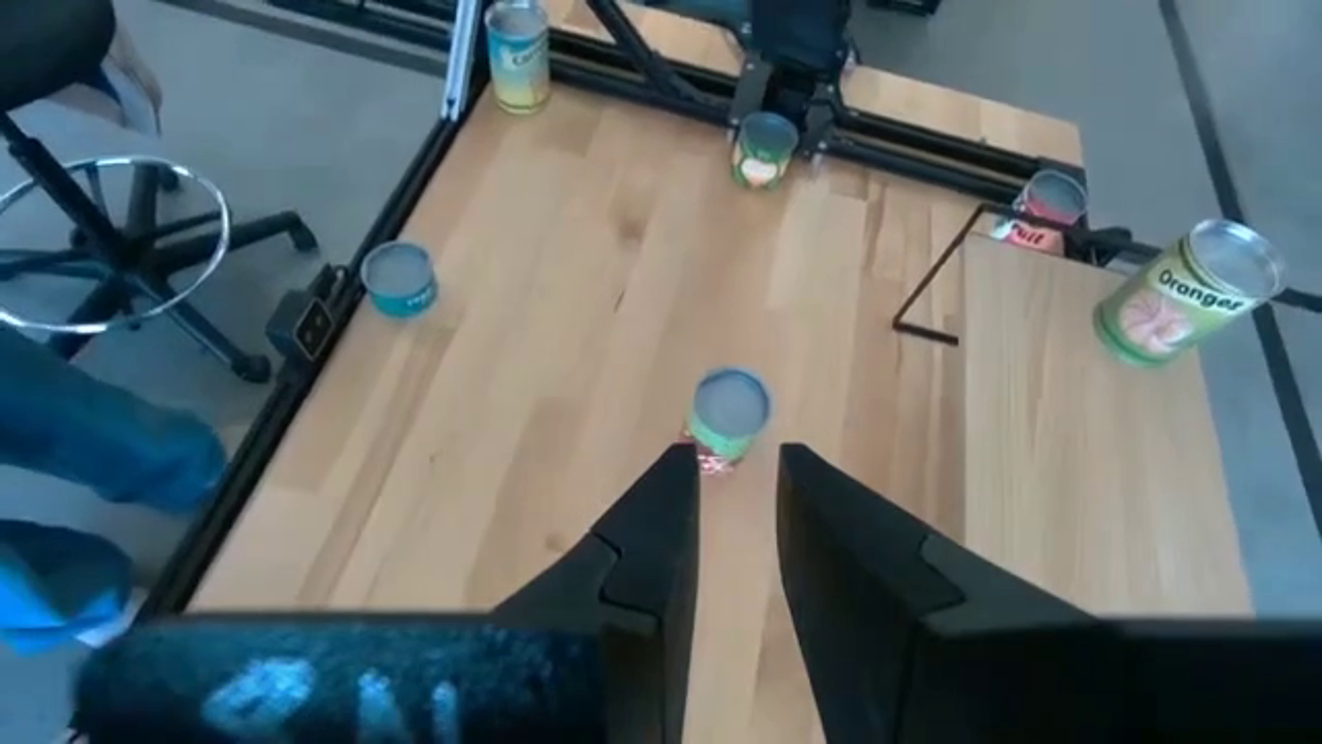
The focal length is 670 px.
- Tell me the width of the green can at [1213, 275] in the real world. Answer in a sentence.
- The breadth of the green can at [1213, 275] is about 6.5 cm.
- Which is the more faraway one, the yellow-green can at [529, 71] or the green can at [1213, 275]? Answer in a sentence.
- Of the yellow-green can at [529, 71] and the green can at [1213, 275], the more distant from the viewpoint is the yellow-green can.
